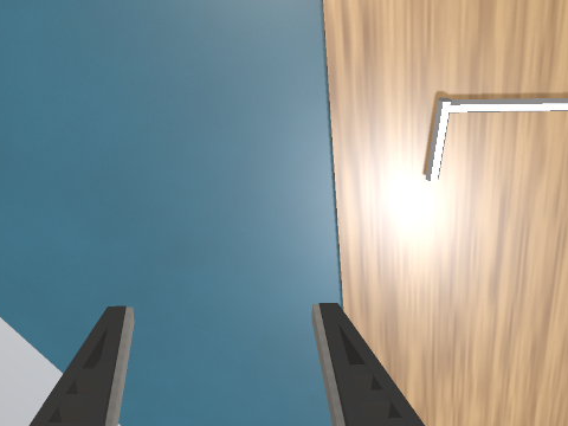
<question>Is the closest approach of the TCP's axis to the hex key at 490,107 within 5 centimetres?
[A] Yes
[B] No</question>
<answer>B</answer>
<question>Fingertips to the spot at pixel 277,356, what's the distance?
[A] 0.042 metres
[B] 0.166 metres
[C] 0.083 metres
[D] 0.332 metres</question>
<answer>B</answer>
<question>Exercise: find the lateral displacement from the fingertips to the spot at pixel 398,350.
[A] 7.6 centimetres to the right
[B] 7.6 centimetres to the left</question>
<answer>A</answer>
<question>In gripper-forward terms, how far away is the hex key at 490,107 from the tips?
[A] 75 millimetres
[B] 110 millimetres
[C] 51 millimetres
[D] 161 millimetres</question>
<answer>B</answer>
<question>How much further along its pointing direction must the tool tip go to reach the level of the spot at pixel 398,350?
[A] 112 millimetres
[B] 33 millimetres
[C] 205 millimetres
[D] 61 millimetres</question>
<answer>A</answer>
